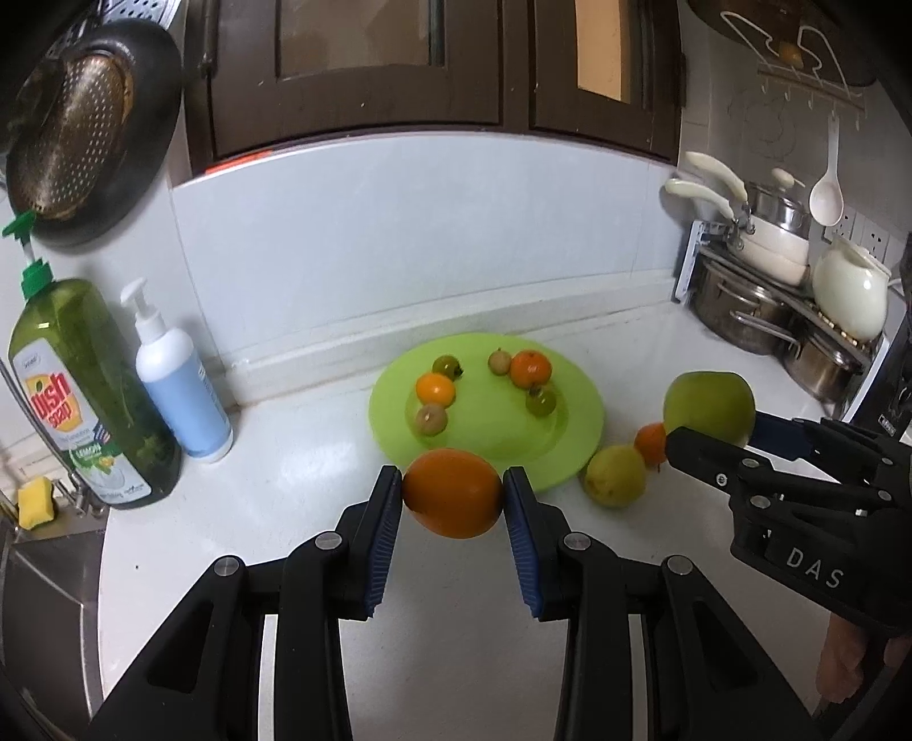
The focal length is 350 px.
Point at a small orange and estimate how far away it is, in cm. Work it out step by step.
Location: (435, 389)
Edge pixels: (415, 386), (455, 392)
Apparent size = √((455 - 415)² + (392 - 386)²) = 40 px
True size ≈ 3.7 cm
Depth = focal length × true size / apparent size = 350 × 3.7 / 40 = 32.4 cm
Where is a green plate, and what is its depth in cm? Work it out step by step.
Location: (492, 423)
Edge pixels: (373, 389), (602, 425)
Apparent size = √((602 - 373)² + (425 - 389)²) = 232 px
True size ≈ 21.8 cm
Depth = focal length × true size / apparent size = 350 × 21.8 / 232 = 32.9 cm
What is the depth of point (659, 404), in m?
0.342
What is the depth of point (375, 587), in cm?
7.0
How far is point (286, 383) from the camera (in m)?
0.356
